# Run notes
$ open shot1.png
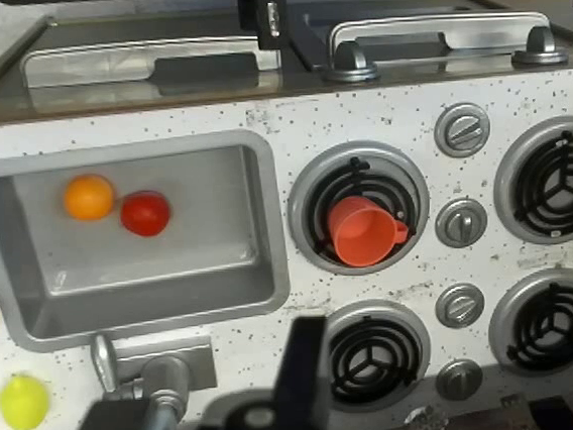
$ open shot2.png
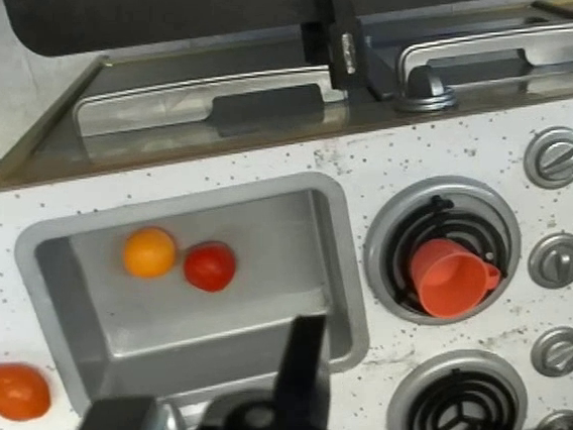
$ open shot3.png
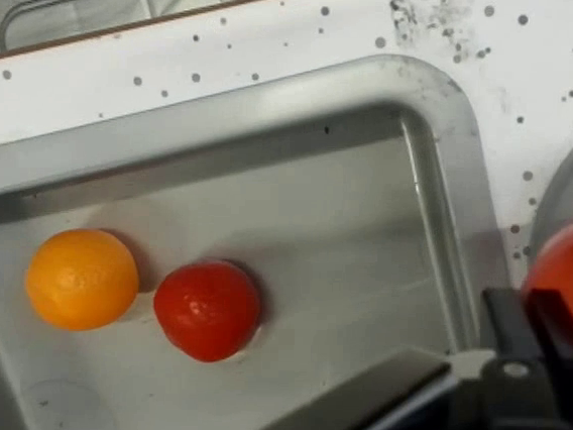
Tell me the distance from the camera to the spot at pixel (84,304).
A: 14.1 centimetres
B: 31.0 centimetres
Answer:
B: 31.0 centimetres
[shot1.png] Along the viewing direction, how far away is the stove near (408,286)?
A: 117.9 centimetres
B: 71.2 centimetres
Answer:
B: 71.2 centimetres
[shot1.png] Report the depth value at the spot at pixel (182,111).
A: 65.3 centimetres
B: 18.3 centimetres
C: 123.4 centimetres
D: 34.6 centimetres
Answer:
A: 65.3 centimetres
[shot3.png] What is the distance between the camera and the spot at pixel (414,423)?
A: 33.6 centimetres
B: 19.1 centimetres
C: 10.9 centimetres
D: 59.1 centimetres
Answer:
C: 10.9 centimetres
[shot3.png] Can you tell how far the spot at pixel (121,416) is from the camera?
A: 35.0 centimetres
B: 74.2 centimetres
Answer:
A: 35.0 centimetres
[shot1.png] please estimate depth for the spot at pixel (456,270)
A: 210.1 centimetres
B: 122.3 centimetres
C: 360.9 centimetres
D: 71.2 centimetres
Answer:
D: 71.2 centimetres
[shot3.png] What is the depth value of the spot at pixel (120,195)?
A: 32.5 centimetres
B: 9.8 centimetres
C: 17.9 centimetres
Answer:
A: 32.5 centimetres
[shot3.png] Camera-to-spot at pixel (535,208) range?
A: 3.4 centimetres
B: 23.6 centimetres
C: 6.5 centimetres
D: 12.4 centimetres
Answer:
B: 23.6 centimetres
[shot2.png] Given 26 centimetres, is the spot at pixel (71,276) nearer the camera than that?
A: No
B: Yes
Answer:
A: No
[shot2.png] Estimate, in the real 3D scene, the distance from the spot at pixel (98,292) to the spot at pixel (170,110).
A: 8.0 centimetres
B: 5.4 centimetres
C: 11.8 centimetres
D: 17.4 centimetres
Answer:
D: 17.4 centimetres
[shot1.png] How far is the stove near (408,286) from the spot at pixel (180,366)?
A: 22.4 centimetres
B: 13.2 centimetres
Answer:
A: 22.4 centimetres
